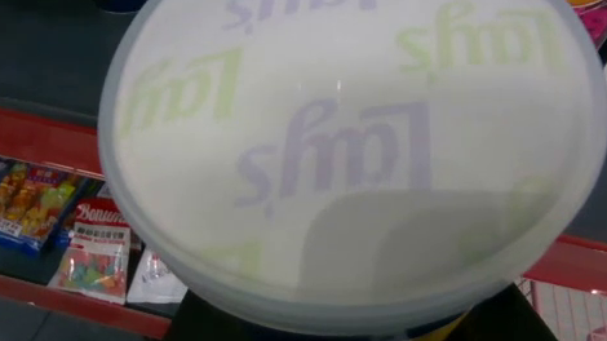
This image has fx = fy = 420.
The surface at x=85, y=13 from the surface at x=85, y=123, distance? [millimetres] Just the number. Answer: 156
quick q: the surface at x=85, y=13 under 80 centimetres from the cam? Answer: yes
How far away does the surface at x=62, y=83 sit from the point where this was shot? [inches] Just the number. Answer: 14.0
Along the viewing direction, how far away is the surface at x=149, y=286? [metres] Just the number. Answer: 0.652
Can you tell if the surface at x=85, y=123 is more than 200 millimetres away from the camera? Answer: yes
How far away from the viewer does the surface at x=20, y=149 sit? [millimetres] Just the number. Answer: 335
